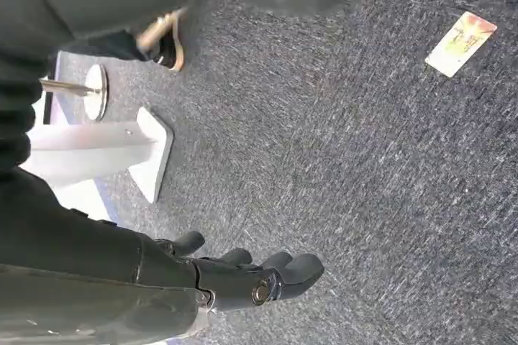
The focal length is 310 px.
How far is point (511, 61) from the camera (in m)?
0.508
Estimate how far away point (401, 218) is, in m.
0.639
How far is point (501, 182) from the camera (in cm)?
52.0
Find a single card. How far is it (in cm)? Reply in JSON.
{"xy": [461, 43], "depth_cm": 55.6}
